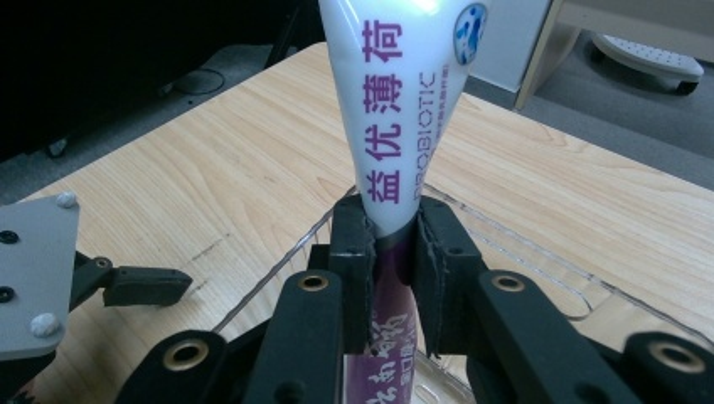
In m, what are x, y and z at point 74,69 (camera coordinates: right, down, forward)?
(-0.830, -0.389, 1.071)

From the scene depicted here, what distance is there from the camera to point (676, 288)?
0.749 ft

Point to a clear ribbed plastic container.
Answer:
[524, 253]

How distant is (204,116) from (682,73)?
5.507 ft

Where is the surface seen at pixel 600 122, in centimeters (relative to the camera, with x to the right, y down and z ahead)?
(85.0, -27.8, 126.6)

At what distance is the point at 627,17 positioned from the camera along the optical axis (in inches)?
38.66

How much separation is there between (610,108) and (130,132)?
5.590 feet

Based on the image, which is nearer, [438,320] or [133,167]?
[438,320]

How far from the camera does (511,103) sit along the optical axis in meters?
1.308

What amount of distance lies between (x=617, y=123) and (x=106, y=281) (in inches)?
59.93

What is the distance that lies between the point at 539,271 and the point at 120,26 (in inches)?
52.67

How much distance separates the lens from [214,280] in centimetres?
23.6

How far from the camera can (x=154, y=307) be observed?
8.85 inches

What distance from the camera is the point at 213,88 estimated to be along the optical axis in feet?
4.645

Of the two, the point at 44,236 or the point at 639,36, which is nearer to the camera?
the point at 44,236

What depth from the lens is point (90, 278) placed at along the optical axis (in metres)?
0.182

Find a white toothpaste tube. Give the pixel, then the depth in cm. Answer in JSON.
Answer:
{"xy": [396, 127], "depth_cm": 7.6}

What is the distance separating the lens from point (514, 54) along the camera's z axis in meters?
1.208

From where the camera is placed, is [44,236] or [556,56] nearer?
[44,236]
